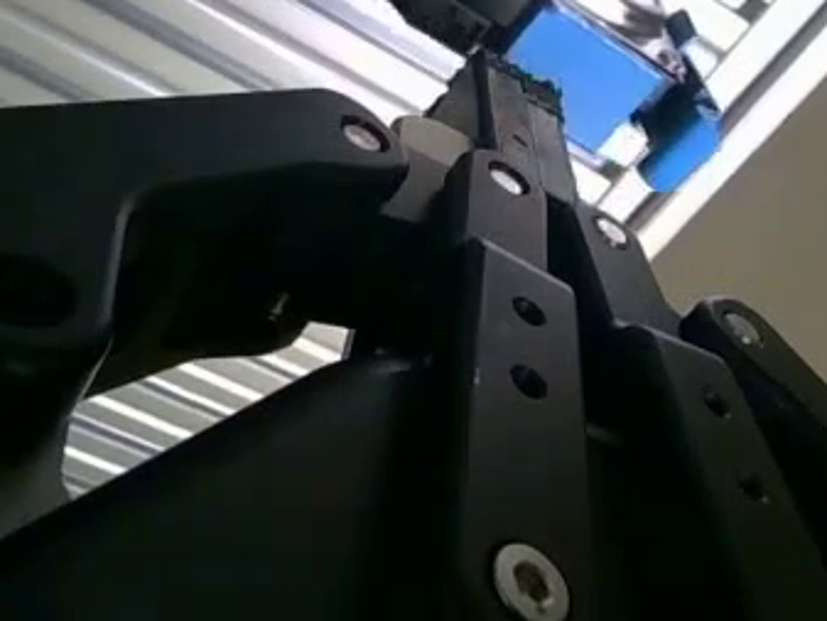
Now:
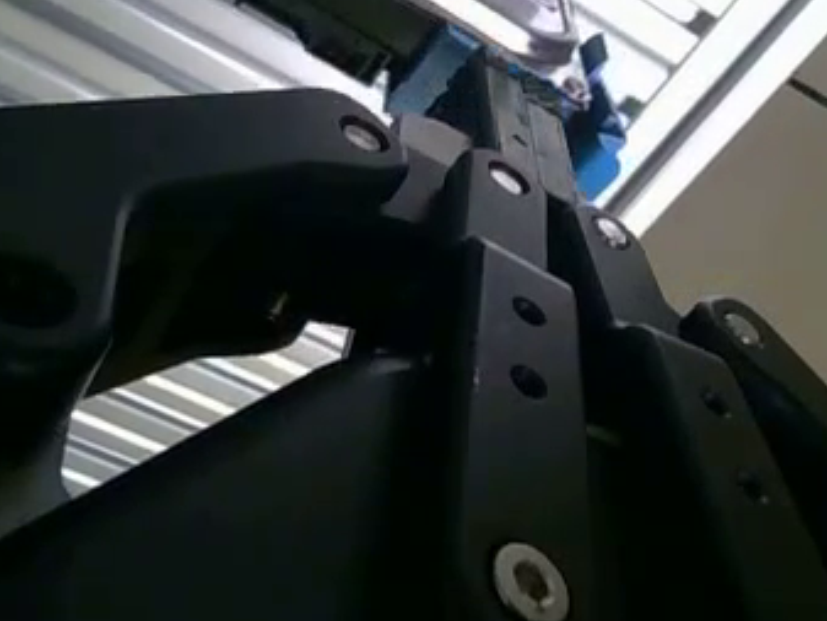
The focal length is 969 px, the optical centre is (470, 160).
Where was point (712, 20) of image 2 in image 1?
[763, 6]
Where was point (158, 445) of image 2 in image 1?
[193, 436]
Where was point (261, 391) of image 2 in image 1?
[298, 381]
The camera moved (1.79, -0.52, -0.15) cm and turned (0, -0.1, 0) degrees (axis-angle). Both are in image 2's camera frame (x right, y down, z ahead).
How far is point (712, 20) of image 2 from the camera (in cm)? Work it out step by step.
In image 1: (763, 6)
Lens distortion: small
Corrected for the turn = (763, 6) rotated by (0, 0.1, 0) degrees = (765, 6)
Parallax in x = 765 - 712 = 53 px
Pixels from centre = 765 - 470 = 295 px
Depth = (focal length × move right - pixels from centre × move ahead) / parallax = (969 × 1.79 - 295 × (-0.15)) / 53 = (1734.51 - (-44.25)) / 53 = 1778.76 / 53 = 33.6 cm
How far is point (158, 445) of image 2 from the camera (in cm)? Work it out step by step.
In image 1: (193, 436)
Lens distortion: small
Corrected for the turn = (193, 436) rotated by (0, 0.1, 0) degrees = (195, 436)
Parallax in x = 195 - 158 = 37 px
Pixels from centre = 195 - 470 = -275 px
Depth = (focal length × move right - pixels from centre × move ahead) / parallax = (969 × 1.79 - (-275) × (-0.15)) / 37 = (1734.51 - 41.25) / 37 = 1693.26 / 37 = 45.8 cm
